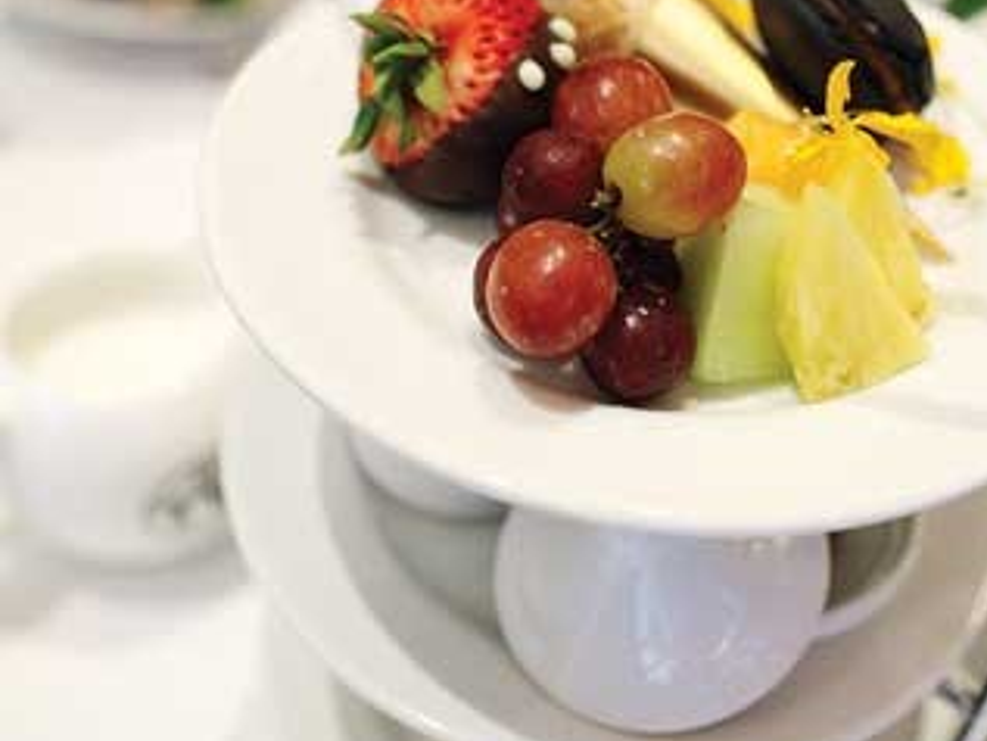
Prompt: I'd like the distance from the camera to the strawberry seen at (453, 82). (in cm)
Response: Roughly 37 centimeters.

Prompt: what depth is the white top tier plate seen at (689, 449) at
(in cm)
Response: Roughly 33 centimeters.

Prompt: The yellow flower garnish seen at (845, 135) is how far from the camera? (in cm)
Response: Roughly 35 centimeters.

